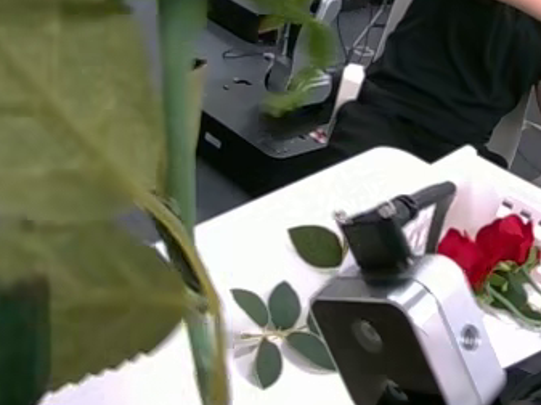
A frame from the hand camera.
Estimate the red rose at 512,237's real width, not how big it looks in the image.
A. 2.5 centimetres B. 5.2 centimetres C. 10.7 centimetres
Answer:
B
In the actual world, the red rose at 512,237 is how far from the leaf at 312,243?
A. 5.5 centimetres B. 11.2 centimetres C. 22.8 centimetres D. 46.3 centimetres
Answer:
C
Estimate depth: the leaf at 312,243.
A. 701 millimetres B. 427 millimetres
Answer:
A
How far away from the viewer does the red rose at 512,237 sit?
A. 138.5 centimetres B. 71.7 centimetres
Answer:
B
